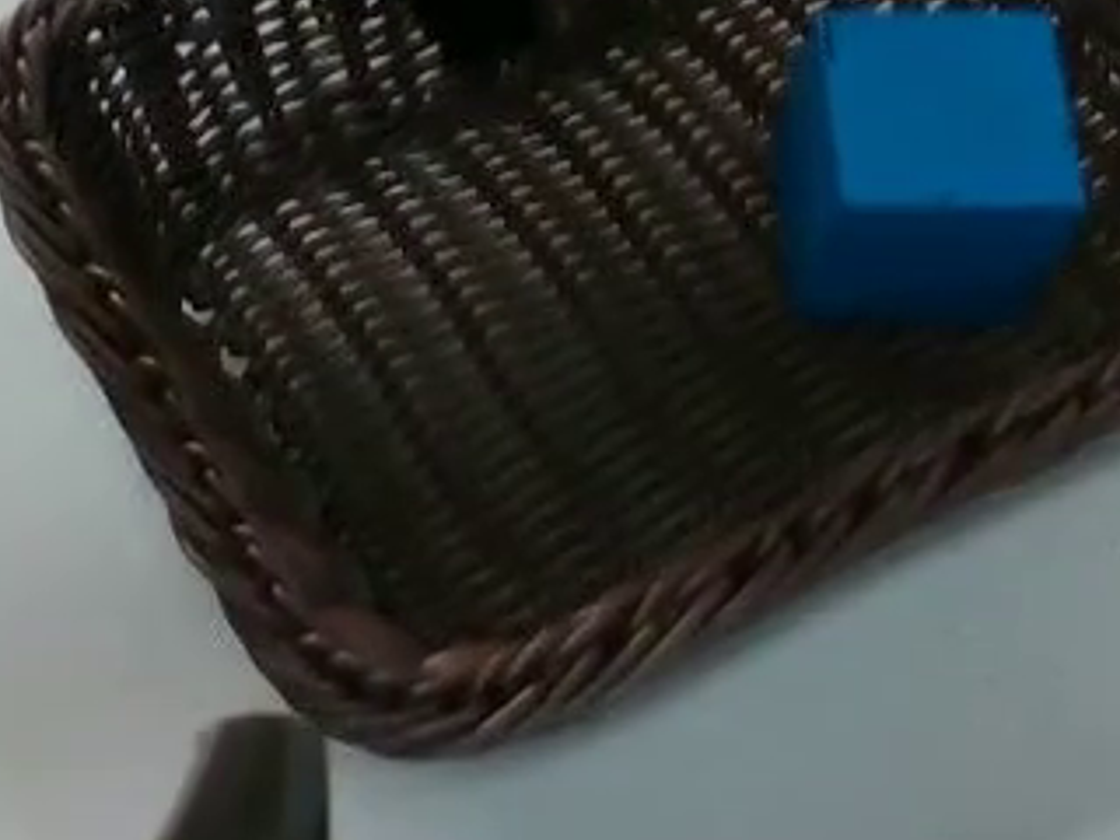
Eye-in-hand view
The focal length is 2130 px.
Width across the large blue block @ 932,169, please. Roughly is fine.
Roughly 71 millimeters.
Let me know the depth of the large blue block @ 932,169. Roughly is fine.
Roughly 466 millimeters.
